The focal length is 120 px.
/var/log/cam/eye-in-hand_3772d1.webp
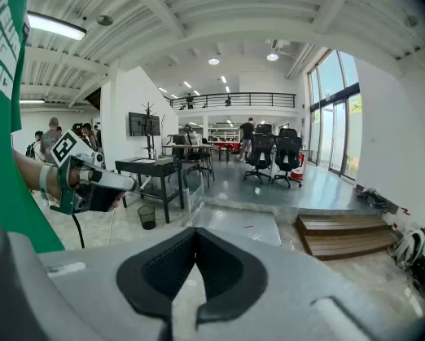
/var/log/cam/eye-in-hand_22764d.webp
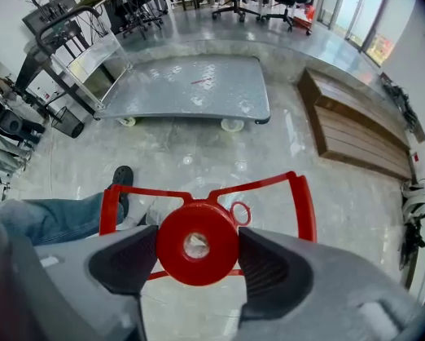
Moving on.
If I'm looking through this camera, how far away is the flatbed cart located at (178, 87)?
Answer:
~1.9 ft
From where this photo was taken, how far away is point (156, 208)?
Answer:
~1.9 ft
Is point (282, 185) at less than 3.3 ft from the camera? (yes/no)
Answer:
Yes
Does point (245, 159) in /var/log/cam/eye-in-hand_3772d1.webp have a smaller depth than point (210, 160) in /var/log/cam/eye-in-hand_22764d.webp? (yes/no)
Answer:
No
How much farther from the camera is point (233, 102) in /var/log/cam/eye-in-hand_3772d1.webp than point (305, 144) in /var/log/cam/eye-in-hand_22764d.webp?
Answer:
20.1 ft
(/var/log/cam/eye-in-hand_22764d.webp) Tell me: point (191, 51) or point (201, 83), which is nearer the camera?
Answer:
Point (201, 83)
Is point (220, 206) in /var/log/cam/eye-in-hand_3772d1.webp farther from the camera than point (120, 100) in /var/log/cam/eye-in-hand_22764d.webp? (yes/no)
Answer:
Yes
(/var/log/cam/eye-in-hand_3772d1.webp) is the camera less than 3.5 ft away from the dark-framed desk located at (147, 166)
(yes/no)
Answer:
No
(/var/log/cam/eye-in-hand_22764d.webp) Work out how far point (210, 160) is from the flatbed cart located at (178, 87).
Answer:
~1.5 ft
